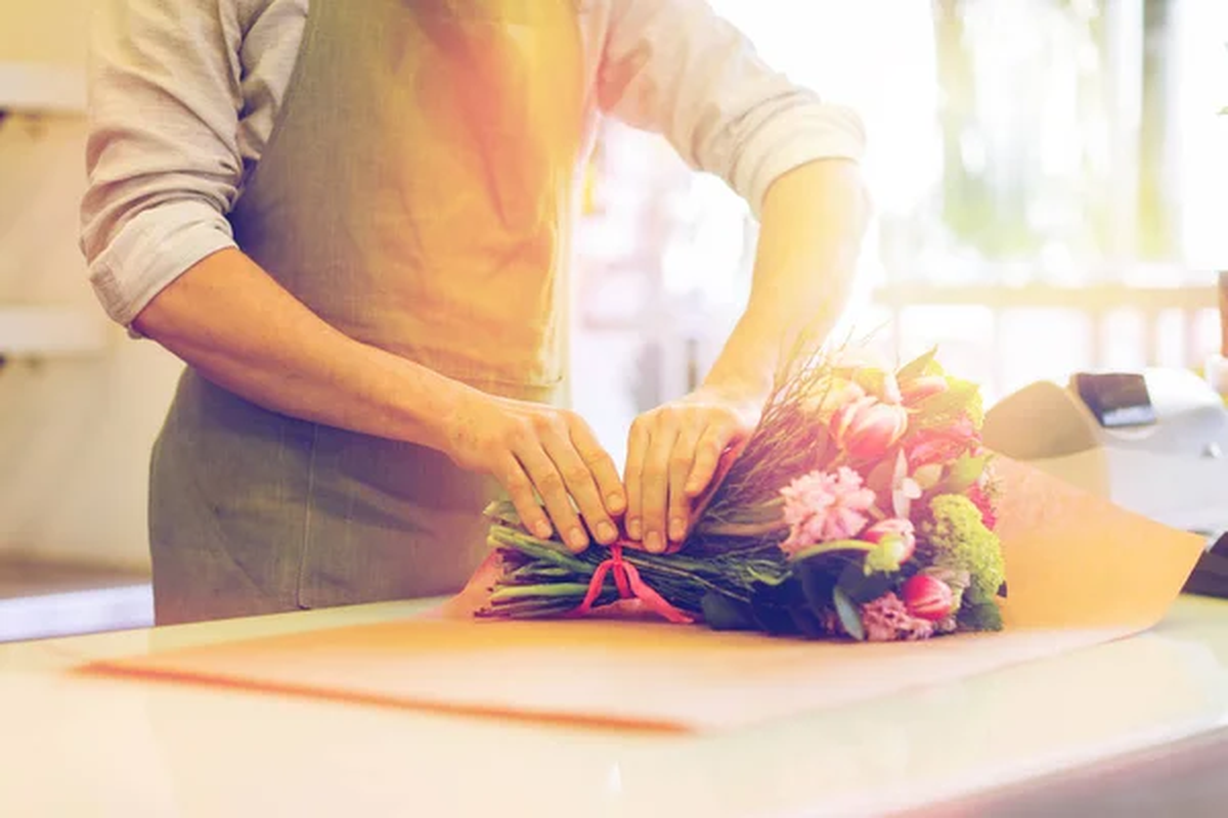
**What's the camera's distance to the red ribbon at (x=629, y=587)?
1) 3.5m 2) 1.9m 3) 1.1m**
2)

**Next: overall length of the bouquet of flowers at (x=809, y=520). A rough figure will do.**
0.4m

